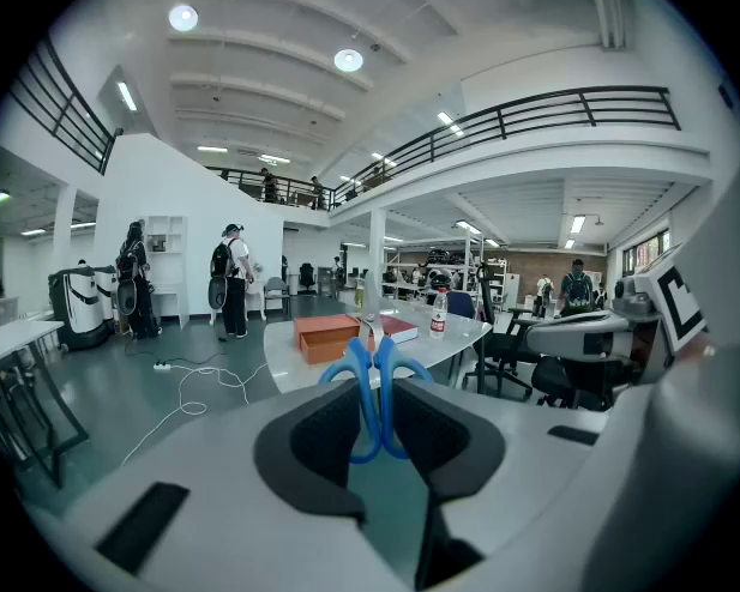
Is it the case that point (524, 253) lies farther from the camera than point (455, 285)? Yes
Estimate the camera's range to point (389, 227). A rough figure will do. Depth: 5.0 m.
From this vantage point, how far off is point (250, 164)? A rough figure will do. Its depth is about 4.5 m.
Along the viewing direction, how far away is point (288, 234)? A rough figure will do. About 5.3 m from the camera.
Which would the camera see as farther away: point (475, 384) or point (311, 224)? Point (311, 224), I'd say.
How far apart, point to point, are point (475, 384) and point (250, 164)? A rough figure will do. Close to 7.7 m.
Judging from the image, how far is point (288, 234) from point (311, 224)? A rough figure will do. 0.8 m or so.
